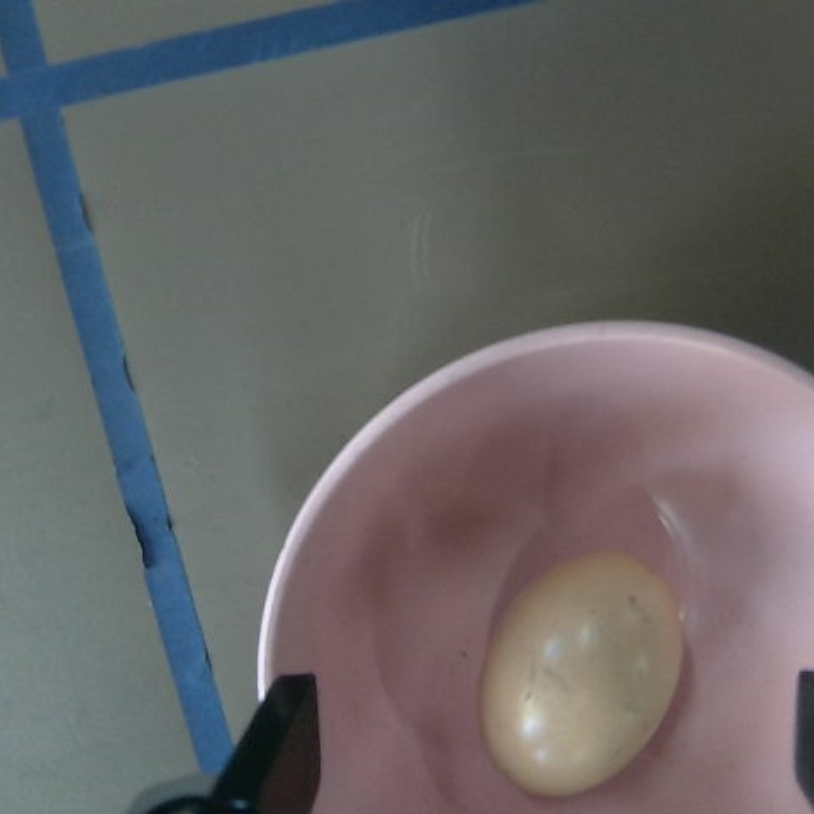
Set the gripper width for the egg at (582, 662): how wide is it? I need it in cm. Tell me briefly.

About 4.4cm across.

